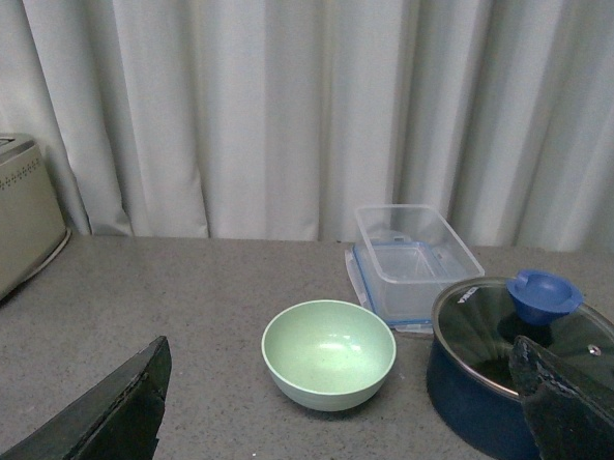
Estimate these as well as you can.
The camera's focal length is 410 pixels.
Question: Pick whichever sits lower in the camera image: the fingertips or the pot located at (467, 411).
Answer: the pot located at (467, 411)

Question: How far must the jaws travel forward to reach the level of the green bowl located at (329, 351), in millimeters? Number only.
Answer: 270

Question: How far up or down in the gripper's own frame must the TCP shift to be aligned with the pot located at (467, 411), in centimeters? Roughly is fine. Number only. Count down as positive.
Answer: +23

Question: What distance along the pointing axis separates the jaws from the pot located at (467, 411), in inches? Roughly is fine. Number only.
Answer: 6

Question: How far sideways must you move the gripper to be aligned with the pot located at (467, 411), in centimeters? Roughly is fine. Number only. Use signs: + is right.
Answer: +14

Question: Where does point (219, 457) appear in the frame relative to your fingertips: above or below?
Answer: below

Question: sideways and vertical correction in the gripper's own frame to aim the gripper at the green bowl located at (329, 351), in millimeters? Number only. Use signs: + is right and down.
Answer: (+26, +257)

